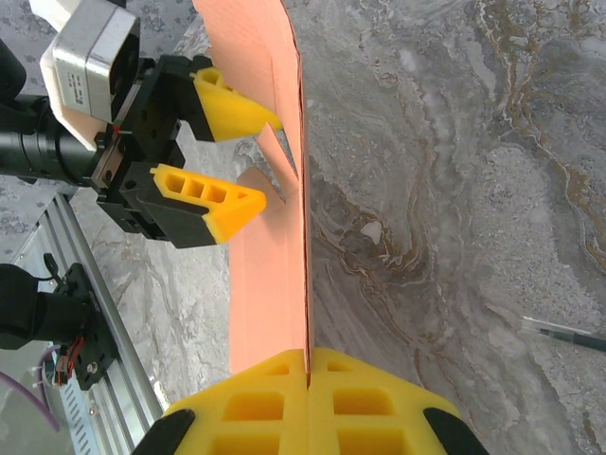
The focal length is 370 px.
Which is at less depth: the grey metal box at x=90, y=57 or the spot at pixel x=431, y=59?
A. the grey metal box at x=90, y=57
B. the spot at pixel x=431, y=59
A.
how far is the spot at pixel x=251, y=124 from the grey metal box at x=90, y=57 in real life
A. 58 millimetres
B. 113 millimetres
B.
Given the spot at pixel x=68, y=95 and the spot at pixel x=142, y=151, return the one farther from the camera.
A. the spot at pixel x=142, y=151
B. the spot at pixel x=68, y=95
A.
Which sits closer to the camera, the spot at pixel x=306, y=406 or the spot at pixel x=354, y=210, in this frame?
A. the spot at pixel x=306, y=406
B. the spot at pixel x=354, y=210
A.
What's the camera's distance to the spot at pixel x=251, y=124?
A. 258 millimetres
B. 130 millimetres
A.
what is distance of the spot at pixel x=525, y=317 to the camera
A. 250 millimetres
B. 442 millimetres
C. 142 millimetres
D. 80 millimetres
A.
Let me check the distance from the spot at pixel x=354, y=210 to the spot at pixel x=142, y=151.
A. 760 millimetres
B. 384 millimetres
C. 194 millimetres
C.
